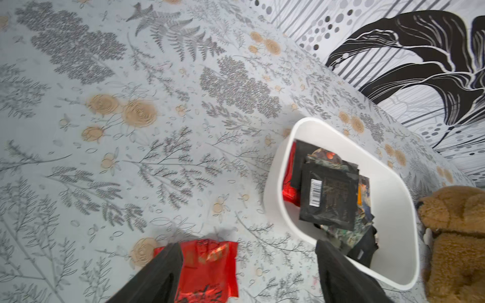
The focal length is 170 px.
### The shiny red sachet seen at (207, 270) — depth?
[A] 393mm [B] 183mm [C] 841mm
[B]

### Is the shiny red sachet seen at (207, 270) leftward or rightward of the gripper?
[A] left [B] right
[A]

### To center the gripper's aim on the shiny red sachet seen at (207, 270), which vertical direction in the camera picture?
[A] up [B] down
[B]

